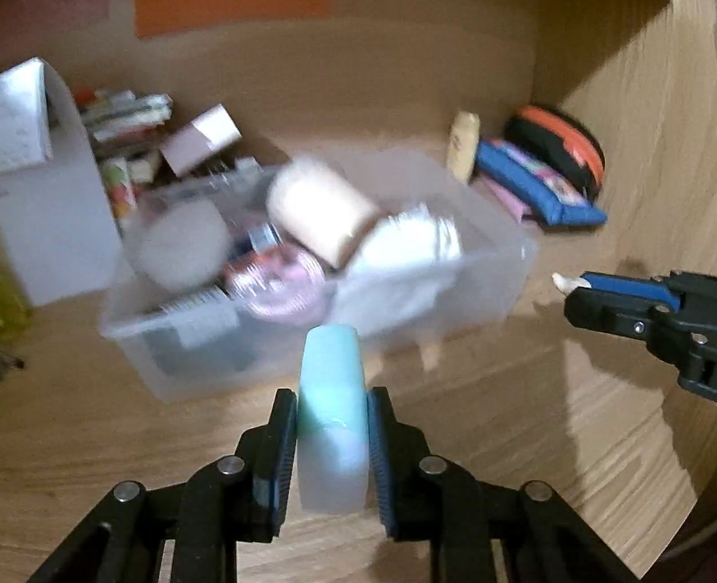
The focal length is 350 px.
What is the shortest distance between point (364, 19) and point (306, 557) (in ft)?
1.544

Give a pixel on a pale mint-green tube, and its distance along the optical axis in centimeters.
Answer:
(331, 398), 10.9 centimeters

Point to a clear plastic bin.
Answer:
[198,336]

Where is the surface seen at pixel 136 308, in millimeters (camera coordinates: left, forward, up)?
(127, 171, -8)

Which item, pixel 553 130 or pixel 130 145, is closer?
pixel 130 145

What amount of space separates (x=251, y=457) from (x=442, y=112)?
1.532 ft

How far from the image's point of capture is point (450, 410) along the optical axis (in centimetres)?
19.9

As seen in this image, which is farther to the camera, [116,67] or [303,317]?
[116,67]

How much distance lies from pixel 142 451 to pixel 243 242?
0.496 ft

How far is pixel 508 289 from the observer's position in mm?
222

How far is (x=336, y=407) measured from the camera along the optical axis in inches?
4.19

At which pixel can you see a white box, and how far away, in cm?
(50, 216), 19.7 cm

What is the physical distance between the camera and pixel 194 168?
0.284 meters

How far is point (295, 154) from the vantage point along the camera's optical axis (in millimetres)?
388

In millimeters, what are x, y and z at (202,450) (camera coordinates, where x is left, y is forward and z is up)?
(86, 166, -89)

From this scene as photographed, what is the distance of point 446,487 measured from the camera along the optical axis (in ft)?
0.218

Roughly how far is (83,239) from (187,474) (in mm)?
213

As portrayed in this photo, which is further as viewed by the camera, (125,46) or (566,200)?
(566,200)

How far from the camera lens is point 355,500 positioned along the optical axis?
0.104 metres

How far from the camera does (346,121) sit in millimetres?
385
